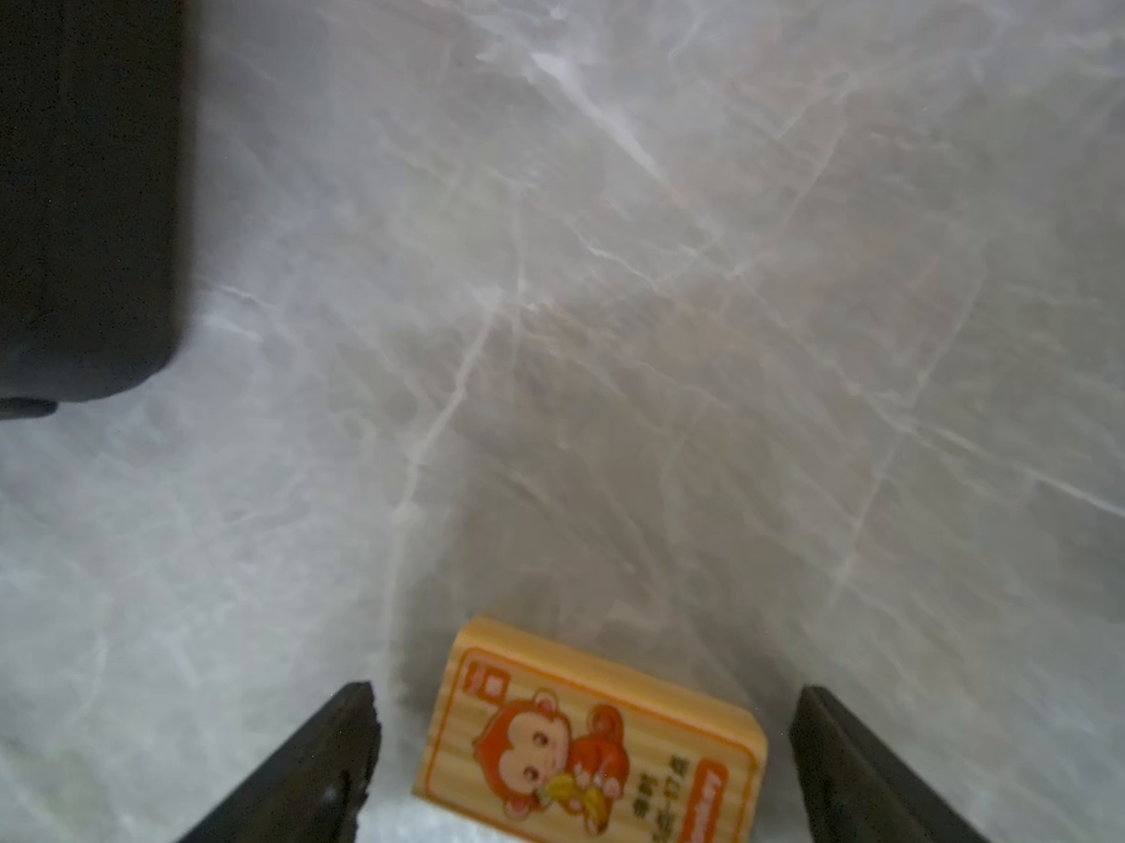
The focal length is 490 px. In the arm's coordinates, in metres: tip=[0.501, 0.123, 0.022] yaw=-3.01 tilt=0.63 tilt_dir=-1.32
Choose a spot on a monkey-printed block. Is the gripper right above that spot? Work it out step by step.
Monkey-printed block: pixel (595, 747)
Going straight down, the gripper lands at: (588, 714)
Gap right in the picture ≈ 0.001 m
Gap up in the picture ≈ -0.004 m
Picture right, in the arm's axes = (cos(yaw), sin(yaw)) = (cos(-3.01), sin(-3.01)) = (-0.991, -0.131)
Picture up, in the arm's axes = (-sin(yaw), cos(yaw)) = (0.131, -0.991)
Move = gap right * picture right + gap up * picture up = 0.001 * (-0.991, -0.131) + (-0.004) * (0.131, -0.991) = (-0.002, 0.004) m
Goal = tip + move = (0.501, 0.123) + (-0.002, 0.004) = (0.499, 0.127) m
Length of the move = sqrt((-0.002)^2 + 0.004^2) = 0.004 m
Lined up (within 0.02 m)? 0.004 < 0.02, so yes
